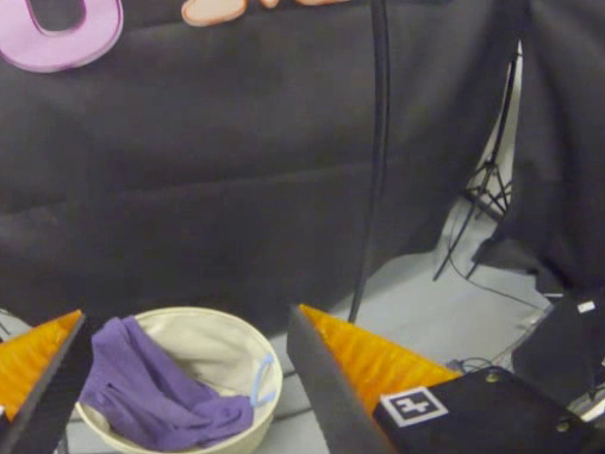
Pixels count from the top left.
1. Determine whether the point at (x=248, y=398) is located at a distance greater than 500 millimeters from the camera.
yep
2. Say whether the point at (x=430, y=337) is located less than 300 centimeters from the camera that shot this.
yep
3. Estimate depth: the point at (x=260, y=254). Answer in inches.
38.1 inches
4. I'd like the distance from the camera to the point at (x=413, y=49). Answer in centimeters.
71.9 centimeters
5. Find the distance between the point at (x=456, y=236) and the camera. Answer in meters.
1.679 meters
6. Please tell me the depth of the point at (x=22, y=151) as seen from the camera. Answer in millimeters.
543 millimeters
